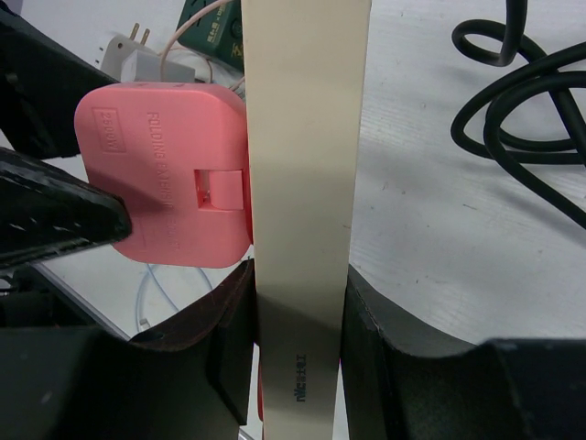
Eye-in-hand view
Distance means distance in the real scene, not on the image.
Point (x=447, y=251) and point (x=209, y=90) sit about 212 mm from each other.
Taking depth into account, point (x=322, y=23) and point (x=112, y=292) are 450 mm apart.
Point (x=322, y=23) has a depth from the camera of 79 mm.
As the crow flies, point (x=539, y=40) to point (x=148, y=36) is 388 mm.
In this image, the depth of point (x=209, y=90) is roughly 107 mm.
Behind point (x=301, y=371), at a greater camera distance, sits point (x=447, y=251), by 131 mm.
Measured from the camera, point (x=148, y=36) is 410 mm away.
